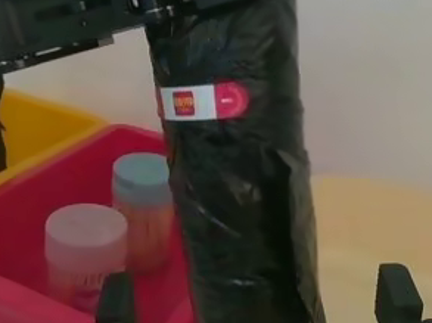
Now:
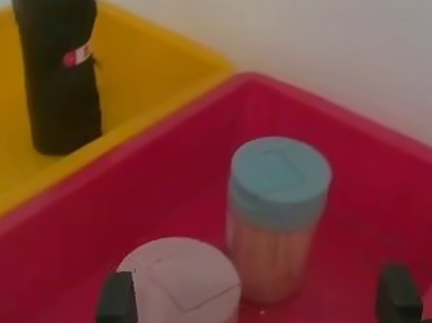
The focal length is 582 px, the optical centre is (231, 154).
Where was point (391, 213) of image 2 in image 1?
hidden
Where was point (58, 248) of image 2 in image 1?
out of view
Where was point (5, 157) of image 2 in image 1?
out of view
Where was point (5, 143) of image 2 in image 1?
out of view
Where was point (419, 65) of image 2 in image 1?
hidden
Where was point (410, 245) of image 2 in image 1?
hidden
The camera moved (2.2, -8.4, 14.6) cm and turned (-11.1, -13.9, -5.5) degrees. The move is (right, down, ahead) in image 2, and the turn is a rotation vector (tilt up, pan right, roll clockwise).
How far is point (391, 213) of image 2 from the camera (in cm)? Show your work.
Match in image 1: hidden, so can't triangulate
Estimated depth ≈ 35.8 cm
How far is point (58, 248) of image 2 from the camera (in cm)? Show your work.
Match in image 1: out of view, so can't triangulate
Estimated depth ≈ 29.6 cm
